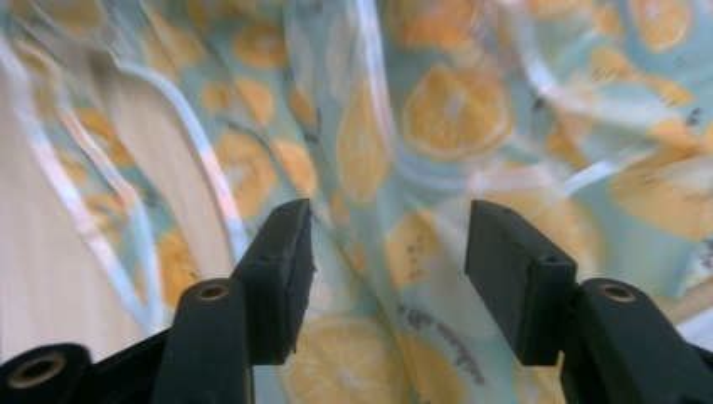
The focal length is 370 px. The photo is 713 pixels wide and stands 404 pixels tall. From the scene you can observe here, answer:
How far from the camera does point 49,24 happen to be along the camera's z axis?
23.6 centimetres

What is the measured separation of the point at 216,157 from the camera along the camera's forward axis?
0.649ft

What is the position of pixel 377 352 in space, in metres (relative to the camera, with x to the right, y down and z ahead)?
(0.009, 0.066, 0.159)

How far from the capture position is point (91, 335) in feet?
0.510

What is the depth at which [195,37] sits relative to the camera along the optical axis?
22.5 centimetres

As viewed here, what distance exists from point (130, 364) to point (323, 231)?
12.4 cm

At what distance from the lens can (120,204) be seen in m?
0.182

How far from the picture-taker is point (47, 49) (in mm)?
227

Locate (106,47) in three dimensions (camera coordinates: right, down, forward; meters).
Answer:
(-0.156, -0.097, 0.228)

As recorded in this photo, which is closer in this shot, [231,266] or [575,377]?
[575,377]

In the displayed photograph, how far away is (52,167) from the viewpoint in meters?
0.190

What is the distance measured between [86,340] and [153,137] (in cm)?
10.6

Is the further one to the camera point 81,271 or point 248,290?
point 81,271

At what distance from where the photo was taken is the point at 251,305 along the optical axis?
0.071 metres

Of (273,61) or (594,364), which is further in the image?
(273,61)

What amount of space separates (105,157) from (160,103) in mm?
43
